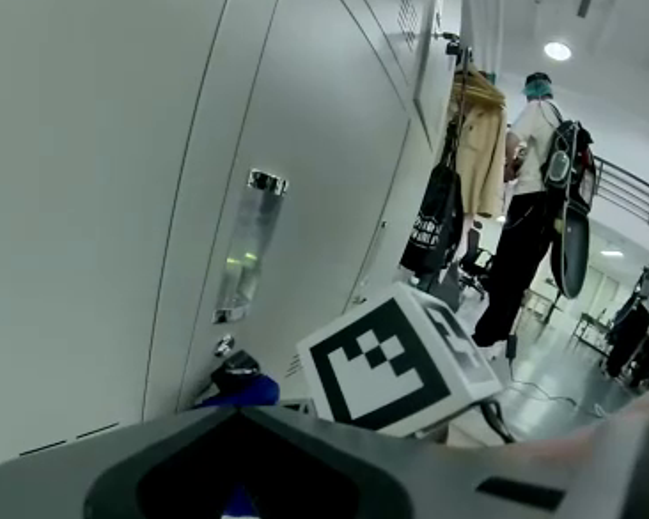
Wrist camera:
Query: Relative to the camera, is point (41, 303) farther off than point (142, 404)? Format: JSON
Result: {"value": false}
Query: What's the distance between point (197, 123) and point (259, 266) in mm? Format: JSON
Result: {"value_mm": 110}
Query: What's the range from the camera to point (197, 123) in mm? Format: JSON
Result: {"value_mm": 106}
Query: What distance separates point (172, 254) from the camera in mm? Format: JSON
Result: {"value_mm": 119}
Query: Camera-to-point (259, 266) range in mm? Format: JSON
Result: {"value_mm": 191}
